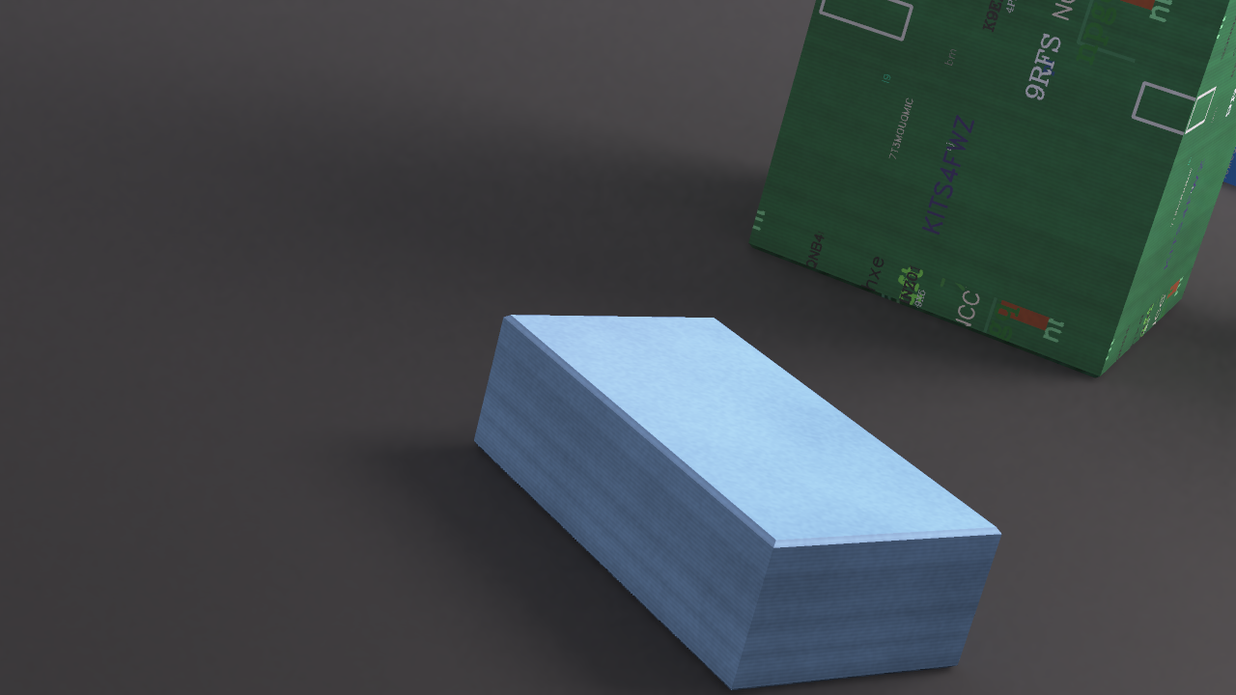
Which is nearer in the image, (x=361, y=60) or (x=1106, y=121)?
(x=1106, y=121)

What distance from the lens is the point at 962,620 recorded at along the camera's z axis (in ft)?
0.840

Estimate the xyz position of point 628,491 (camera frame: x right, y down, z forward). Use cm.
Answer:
(0.1, 1.7, 25.7)

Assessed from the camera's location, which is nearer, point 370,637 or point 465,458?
point 370,637

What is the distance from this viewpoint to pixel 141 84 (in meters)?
0.402

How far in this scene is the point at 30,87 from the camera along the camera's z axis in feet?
1.259

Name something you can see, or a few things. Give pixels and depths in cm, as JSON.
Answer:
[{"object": "block", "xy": [734, 499], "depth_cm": 24.2}]

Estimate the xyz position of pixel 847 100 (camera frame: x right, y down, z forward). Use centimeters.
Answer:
(4.0, -4.3, 38.4)

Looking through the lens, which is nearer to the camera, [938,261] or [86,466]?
[86,466]

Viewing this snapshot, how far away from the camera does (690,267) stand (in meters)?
0.379

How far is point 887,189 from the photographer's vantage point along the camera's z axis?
38.5cm

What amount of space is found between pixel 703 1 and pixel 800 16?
3.1 centimetres

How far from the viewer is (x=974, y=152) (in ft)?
1.235

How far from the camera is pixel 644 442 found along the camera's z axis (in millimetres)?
254

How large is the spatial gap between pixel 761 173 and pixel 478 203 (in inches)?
3.37

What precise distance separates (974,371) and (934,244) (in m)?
0.029

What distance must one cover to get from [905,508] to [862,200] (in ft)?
0.469

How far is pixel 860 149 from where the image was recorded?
1.264 feet
